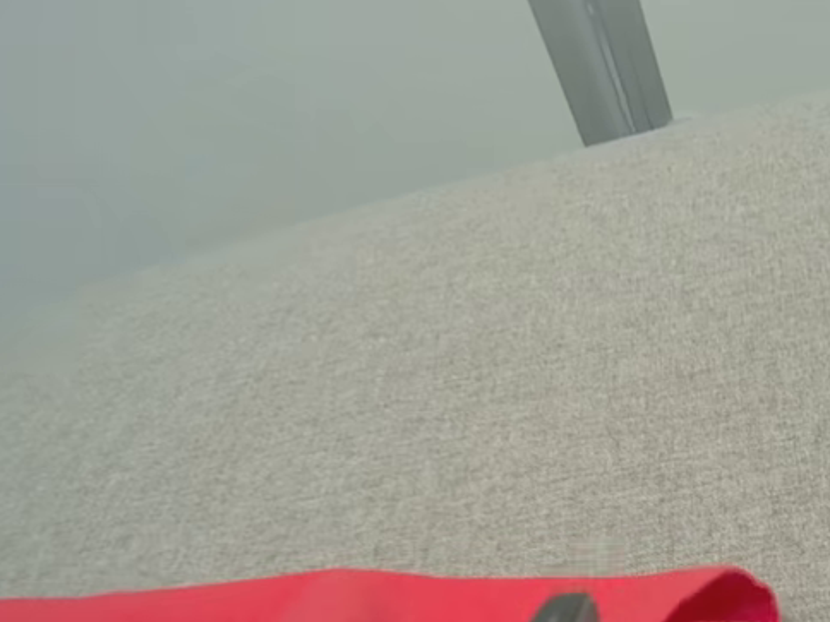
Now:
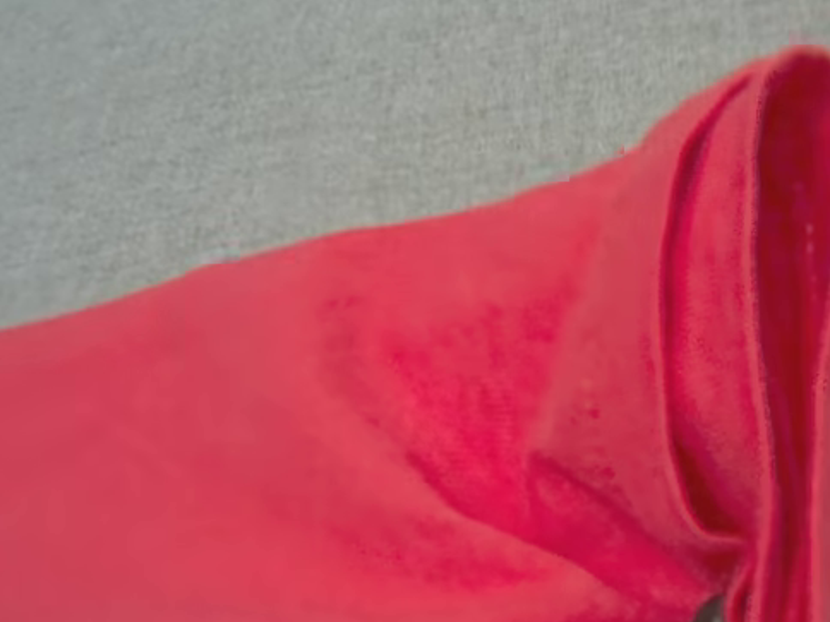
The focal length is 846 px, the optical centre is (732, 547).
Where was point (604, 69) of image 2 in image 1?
[783, 341]
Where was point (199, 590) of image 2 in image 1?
out of view
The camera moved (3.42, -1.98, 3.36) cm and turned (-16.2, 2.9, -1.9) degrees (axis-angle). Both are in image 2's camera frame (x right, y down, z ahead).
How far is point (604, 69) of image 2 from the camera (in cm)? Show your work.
Match in image 1: (783, 341)
Lens distortion: small
Corrected for the turn = (783, 341) rotated by (16.2, -2.9, 1.9) degrees = (755, 63)
Shift in x = 755 − 604 = 151 px
Pixels from centre = 755 − 732 = 23 px
Depth = (focal length × move right − pixels from centre × move ahead) / shift = (846 × 3.42 − 23 × 3.36) / 151 = (2893.32 − 77.28) / 151 = 2816.04 / 151 = 18.6 cm
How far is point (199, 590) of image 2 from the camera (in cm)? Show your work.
Match in image 1: out of view, so can't triangulate
Estimated depth ≈ 13.7 cm
